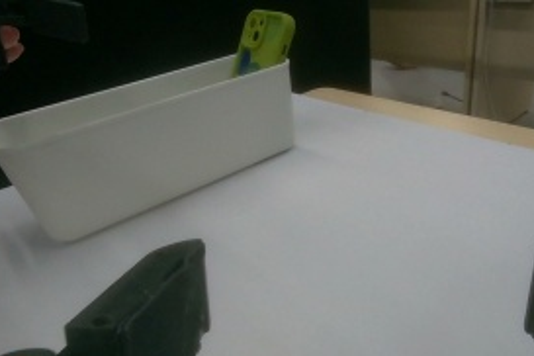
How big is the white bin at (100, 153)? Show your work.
Physical size ≈ 25.5 cm
Edges: (15, 185), (291, 109)
Size in the image = √((291 - 15)² + (185 - 109)²) = 286 px
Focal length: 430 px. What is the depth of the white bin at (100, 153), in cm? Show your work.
Distance = focal length × physical size / size in the image = 430 × 25.5 / 286 = 38.3 cm
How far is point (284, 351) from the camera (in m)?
0.251
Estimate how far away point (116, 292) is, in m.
0.070
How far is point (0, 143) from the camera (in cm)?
37.0
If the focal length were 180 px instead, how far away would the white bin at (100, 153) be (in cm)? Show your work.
Distance = focal length × physical size / size in the image = 180 × 25.5 / 286 = 16.0 cm
